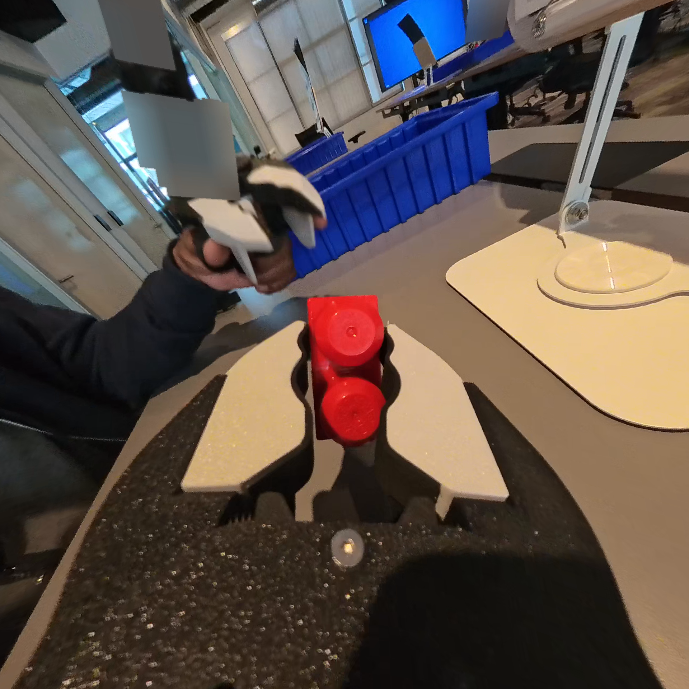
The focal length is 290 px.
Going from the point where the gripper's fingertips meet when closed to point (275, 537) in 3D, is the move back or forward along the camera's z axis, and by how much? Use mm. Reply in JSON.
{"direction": "back", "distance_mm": 94}

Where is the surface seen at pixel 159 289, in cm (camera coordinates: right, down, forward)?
(-21.2, -6.3, 33.2)

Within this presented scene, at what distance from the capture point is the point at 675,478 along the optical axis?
12.3 centimetres

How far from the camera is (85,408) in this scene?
1.228 feet

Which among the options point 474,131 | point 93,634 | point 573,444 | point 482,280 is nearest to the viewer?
point 93,634

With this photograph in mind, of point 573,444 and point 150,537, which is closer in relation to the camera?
point 150,537

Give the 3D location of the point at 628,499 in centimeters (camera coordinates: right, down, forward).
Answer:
(12.2, 6.6, 12.4)

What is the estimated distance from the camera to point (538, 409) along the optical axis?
0.550ft

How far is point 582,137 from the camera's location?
0.23 metres

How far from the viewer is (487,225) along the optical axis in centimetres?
35.2

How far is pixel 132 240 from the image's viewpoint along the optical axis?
115.51 inches

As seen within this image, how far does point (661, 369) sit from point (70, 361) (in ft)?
1.88

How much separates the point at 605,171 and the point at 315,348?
1.367ft

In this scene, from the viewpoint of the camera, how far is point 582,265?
0.22 metres

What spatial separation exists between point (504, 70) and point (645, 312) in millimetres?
2823

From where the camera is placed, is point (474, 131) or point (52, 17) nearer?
point (474, 131)

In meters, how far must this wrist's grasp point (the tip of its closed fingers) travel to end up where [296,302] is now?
0.30

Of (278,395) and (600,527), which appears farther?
(600,527)

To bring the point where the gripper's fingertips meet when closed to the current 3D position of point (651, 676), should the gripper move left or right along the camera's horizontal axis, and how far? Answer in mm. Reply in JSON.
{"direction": "right", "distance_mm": 43}

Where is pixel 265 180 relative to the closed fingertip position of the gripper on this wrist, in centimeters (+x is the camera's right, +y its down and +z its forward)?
(-6.1, -11.6, 7.5)

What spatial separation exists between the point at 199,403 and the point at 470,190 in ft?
1.70

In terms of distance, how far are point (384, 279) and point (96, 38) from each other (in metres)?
4.75

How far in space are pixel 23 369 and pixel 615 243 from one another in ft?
2.02

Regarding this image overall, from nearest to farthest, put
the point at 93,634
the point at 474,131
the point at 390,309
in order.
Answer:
the point at 93,634 → the point at 390,309 → the point at 474,131

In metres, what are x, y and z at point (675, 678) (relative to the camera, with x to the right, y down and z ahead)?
(0.103, 0.104, 0.090)

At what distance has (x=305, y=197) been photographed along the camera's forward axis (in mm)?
195

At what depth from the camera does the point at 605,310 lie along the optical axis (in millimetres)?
192
